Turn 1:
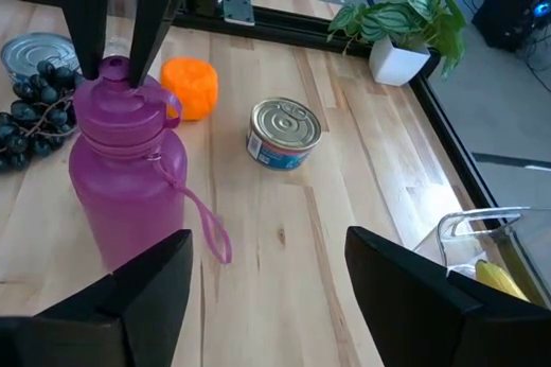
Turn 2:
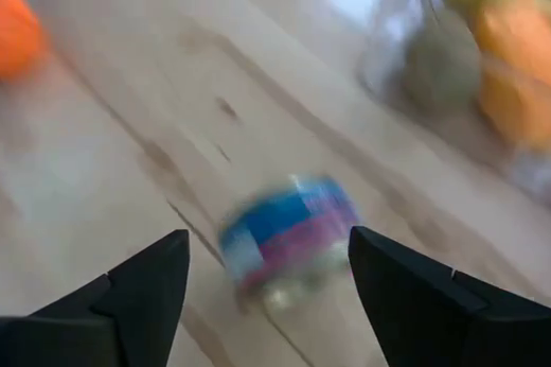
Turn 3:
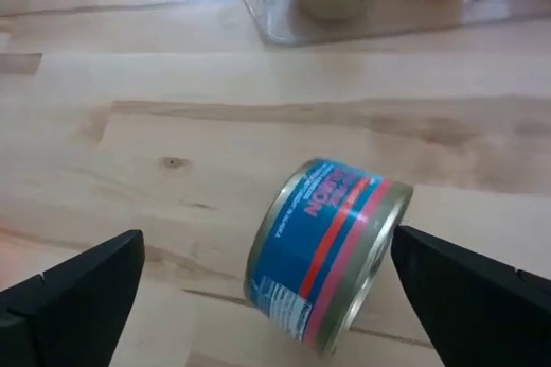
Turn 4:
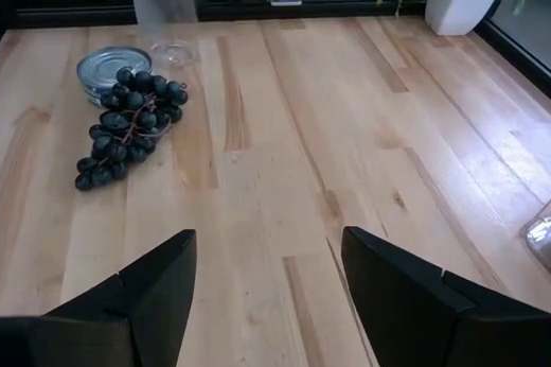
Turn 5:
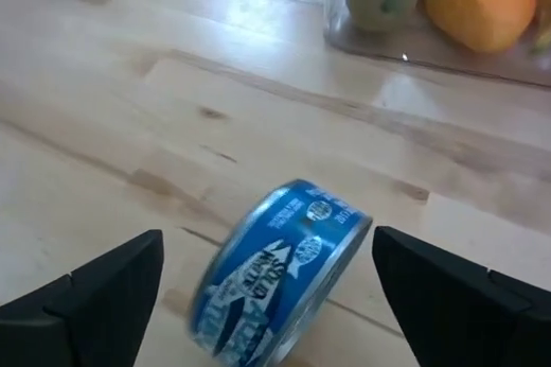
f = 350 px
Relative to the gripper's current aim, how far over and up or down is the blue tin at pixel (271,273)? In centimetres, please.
left by 0.2 cm and down by 0.8 cm
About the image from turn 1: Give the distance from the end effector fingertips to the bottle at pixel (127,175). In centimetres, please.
approx. 11.8 cm
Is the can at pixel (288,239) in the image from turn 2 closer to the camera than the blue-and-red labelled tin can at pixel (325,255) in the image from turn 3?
nope
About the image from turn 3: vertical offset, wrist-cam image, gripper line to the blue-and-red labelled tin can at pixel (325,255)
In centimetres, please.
down by 1.1 cm
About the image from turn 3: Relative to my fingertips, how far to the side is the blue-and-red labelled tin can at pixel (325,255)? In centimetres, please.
right by 1.9 cm
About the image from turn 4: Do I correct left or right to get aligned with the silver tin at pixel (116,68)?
left
